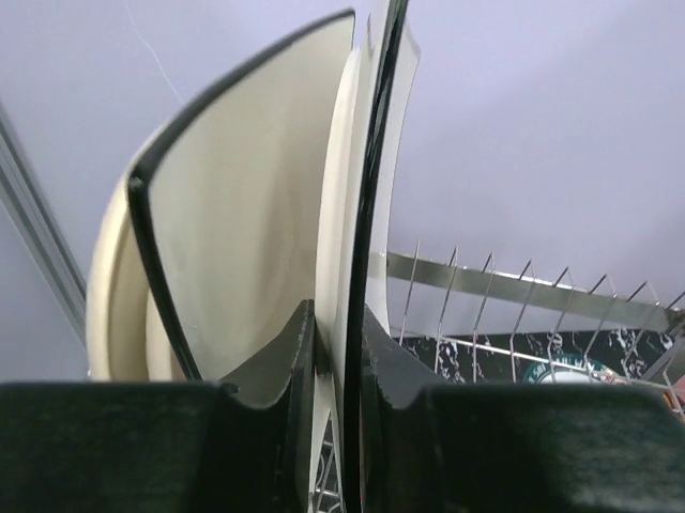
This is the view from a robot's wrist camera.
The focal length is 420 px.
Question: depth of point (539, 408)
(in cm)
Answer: Roughly 3.3 centimetres.

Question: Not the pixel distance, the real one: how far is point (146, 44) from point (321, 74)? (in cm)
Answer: approx 28.6 centimetres

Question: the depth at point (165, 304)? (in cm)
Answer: Approximately 11.1 centimetres.

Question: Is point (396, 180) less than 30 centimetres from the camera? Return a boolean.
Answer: false

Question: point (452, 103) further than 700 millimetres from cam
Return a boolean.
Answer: false

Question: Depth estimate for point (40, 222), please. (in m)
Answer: 0.507 metres, roughly.

